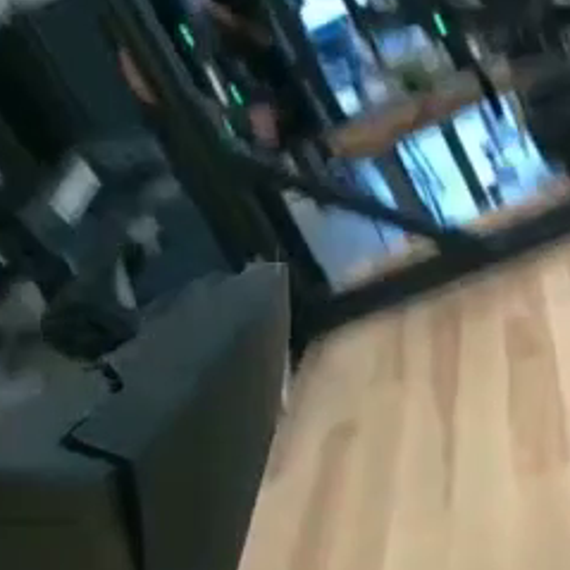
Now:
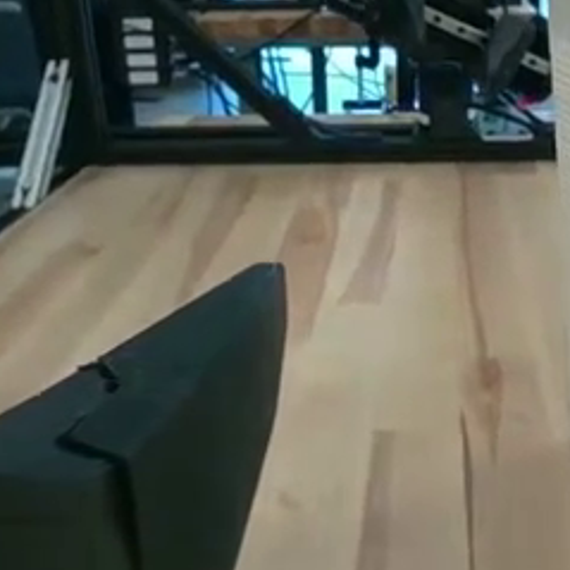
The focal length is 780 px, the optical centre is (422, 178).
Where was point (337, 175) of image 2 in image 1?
[525, 275]
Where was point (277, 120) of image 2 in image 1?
[451, 246]
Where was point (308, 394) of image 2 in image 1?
out of view
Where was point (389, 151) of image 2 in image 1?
[559, 232]
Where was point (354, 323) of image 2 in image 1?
out of view
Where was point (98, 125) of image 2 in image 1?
[308, 306]
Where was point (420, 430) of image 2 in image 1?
out of view
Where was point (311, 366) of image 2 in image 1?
out of view
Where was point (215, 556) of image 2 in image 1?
on the gripper
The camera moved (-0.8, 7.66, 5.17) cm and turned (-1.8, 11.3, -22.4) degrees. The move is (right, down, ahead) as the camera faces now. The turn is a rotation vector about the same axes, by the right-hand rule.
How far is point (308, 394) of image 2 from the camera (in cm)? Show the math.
Same point in image 1: out of view, so can't triangulate
Estimated depth: about 41.0 cm
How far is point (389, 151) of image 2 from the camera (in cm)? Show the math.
Same point in image 1: (559, 232)
Lens distortion: small
Corrected for the turn = (559, 232) rotated by (1.8, -11.3, 22.4) degrees = (382, 225)
Parallax in y = 225 - 151 = 74 px
Pixels from centre = 225 - 178 = 47 px
Depth = (focal length * move down - pixels from centre * move ahead) / parallax = (780 * 7.66 - 47 * 5.17) / 74 = (5974.8 - 242.99) / 74 = 5731.81 / 74 = 77.5 cm
